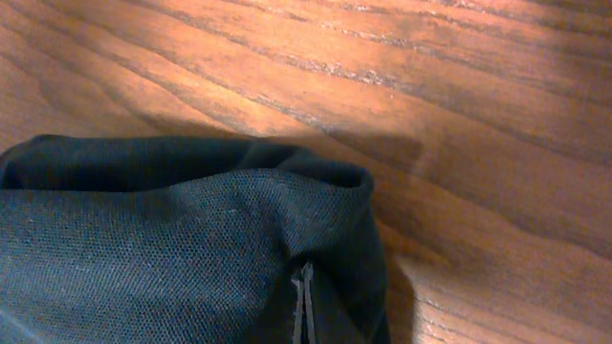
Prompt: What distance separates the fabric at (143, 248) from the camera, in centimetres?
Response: The estimated depth of the fabric at (143, 248) from the camera is 10 centimetres.

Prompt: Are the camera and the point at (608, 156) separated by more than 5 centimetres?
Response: yes

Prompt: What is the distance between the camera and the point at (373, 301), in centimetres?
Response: The distance from the camera to the point at (373, 301) is 10 centimetres.

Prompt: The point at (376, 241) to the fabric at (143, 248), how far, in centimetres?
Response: Measured in 3D, the distance from the point at (376, 241) to the fabric at (143, 248) is 8 centimetres.

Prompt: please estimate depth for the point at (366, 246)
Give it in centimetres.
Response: Measured from the camera, the point at (366, 246) is 10 centimetres away.

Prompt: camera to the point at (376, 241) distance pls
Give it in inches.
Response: The camera is separated from the point at (376, 241) by 4 inches.

